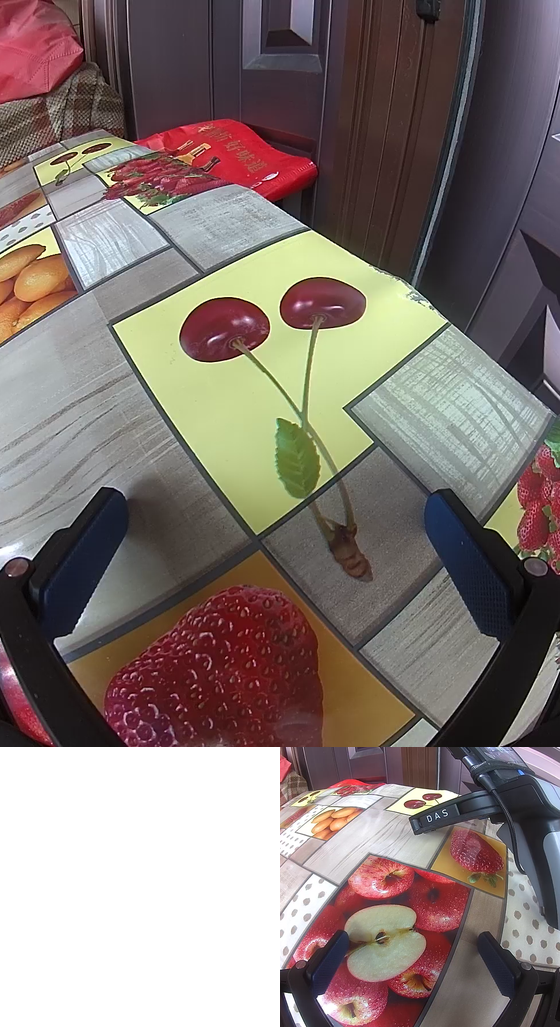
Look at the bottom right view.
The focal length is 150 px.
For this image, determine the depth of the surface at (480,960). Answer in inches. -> 4.0
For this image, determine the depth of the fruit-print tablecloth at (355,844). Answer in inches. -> 7.1
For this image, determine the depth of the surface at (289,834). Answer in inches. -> 8.5
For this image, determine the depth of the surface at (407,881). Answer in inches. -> 5.7
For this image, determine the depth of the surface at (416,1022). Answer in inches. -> 2.9
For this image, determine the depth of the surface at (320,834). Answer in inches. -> 8.1
